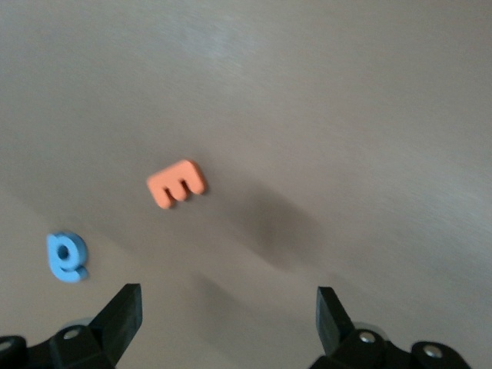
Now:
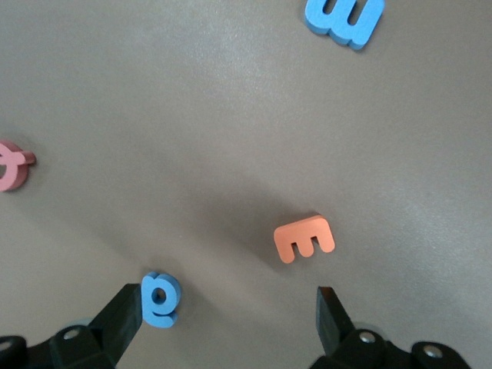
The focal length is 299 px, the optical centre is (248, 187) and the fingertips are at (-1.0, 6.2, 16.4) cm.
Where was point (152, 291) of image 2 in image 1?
[57, 248]
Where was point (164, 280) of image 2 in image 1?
[66, 238]
